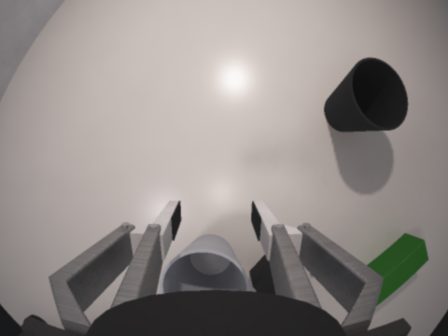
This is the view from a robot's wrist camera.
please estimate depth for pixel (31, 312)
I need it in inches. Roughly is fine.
~12 inches
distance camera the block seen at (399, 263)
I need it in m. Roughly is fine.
~0.26 metres
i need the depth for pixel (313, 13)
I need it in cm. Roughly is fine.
~32 centimetres
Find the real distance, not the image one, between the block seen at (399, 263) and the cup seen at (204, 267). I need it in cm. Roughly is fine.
~29 centimetres
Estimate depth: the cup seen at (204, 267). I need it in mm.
~310 millimetres
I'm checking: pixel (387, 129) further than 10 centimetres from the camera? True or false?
true
